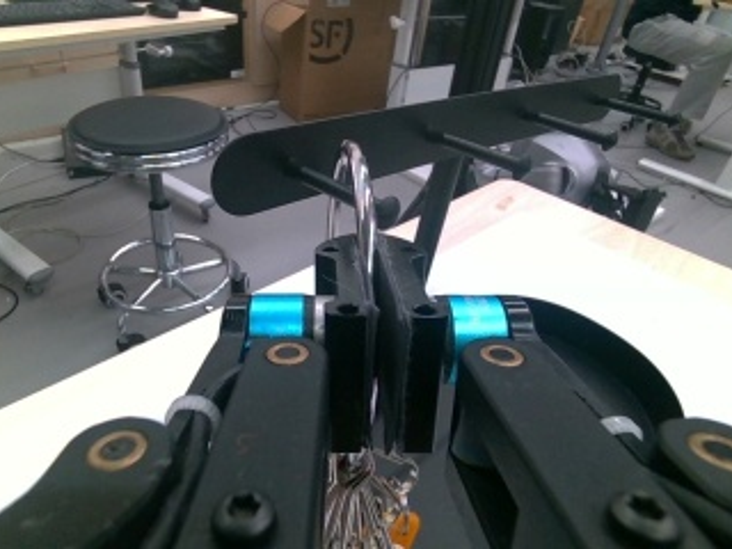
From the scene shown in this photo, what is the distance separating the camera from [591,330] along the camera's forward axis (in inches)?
14.36

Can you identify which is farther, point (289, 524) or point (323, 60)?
point (323, 60)

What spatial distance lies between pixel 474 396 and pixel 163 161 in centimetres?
95.1

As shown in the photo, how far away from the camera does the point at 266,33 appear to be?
238.9 cm

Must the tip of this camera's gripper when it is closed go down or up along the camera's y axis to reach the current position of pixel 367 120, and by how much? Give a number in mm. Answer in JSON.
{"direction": "up", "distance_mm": 59}

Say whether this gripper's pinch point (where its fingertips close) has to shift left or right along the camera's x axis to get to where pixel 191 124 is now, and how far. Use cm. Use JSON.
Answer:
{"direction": "left", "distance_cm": 35.3}

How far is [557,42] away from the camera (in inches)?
142.26

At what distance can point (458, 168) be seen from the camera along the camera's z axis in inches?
8.86

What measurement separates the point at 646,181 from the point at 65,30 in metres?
2.31

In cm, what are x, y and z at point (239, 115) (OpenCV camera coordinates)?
(-64.2, -80.0, 245.0)

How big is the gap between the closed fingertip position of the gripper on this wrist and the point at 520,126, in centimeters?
15.3

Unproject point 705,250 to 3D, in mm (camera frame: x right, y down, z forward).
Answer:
(1197, -85, 1860)

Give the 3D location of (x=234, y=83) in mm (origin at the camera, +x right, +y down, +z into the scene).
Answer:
(-668, -967, 2460)

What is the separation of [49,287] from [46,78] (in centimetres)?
62.4

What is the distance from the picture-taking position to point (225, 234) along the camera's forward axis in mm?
1580

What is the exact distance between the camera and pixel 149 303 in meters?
1.24

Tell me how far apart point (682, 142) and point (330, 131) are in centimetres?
303.0

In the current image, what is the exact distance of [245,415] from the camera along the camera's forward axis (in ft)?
0.20

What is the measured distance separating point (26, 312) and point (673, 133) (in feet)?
9.82

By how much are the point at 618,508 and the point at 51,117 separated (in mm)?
1780

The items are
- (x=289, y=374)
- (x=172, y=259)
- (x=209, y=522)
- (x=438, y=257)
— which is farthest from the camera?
(x=172, y=259)

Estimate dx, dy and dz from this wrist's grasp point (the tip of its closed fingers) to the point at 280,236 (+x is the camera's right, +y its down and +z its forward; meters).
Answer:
(-0.283, -0.131, 1.496)

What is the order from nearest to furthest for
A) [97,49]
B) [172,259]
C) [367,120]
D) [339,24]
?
[367,120]
[172,259]
[97,49]
[339,24]

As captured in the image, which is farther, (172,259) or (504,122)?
(172,259)

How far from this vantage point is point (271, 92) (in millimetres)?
2603

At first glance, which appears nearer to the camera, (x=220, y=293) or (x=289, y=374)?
(x=289, y=374)

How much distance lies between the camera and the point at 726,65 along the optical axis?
2.56 metres
